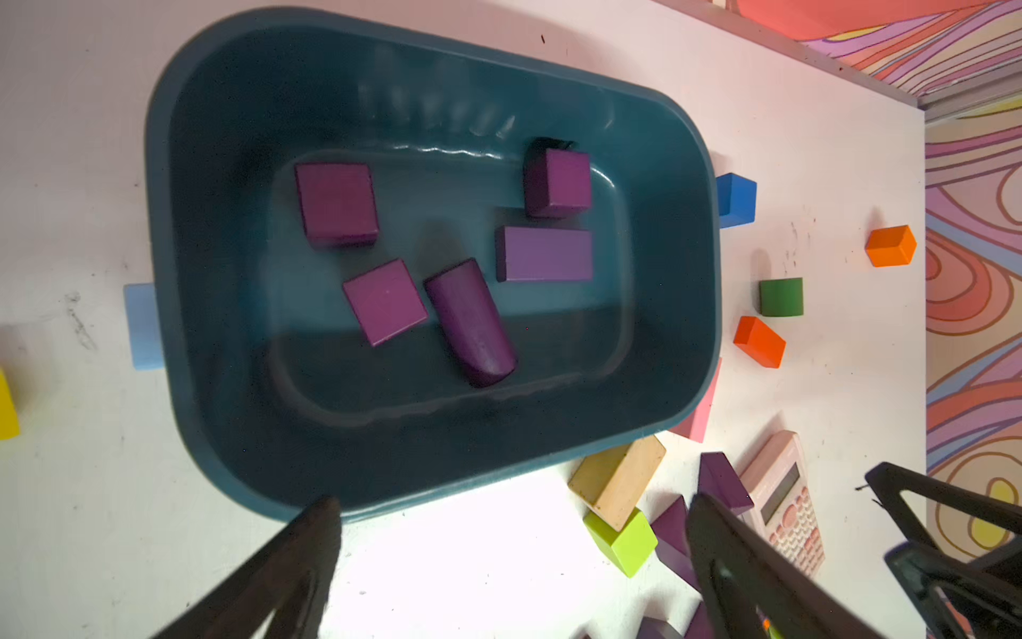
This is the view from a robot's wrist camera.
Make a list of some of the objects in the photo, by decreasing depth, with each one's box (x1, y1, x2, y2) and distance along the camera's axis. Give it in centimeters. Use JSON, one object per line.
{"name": "orange block", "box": [866, 225, 917, 267], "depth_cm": 37.6}
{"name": "pink calculator", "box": [741, 430, 825, 577], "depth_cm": 31.5}
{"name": "lime green block", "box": [760, 277, 804, 317], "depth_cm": 30.5}
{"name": "orange block", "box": [734, 316, 786, 368], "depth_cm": 30.0}
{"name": "purple block", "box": [698, 452, 753, 515], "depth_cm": 28.2}
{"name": "blue block", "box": [716, 173, 757, 228], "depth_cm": 26.5}
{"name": "pink block", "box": [670, 360, 722, 443], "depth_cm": 25.1}
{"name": "lime green block", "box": [584, 508, 658, 578], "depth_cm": 22.5}
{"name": "natural wooden block", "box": [568, 436, 666, 531], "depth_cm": 21.9}
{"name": "purple block", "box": [497, 226, 593, 282], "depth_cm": 20.1}
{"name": "purple block", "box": [524, 149, 592, 218], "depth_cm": 19.6}
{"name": "purple block", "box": [425, 259, 517, 387], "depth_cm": 17.8}
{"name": "dark teal plastic bin", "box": [146, 9, 720, 519], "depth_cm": 16.3}
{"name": "purple block", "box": [343, 259, 428, 347], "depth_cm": 15.9}
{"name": "purple block", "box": [295, 163, 379, 247], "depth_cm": 15.1}
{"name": "blue block", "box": [124, 283, 164, 371], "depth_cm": 12.7}

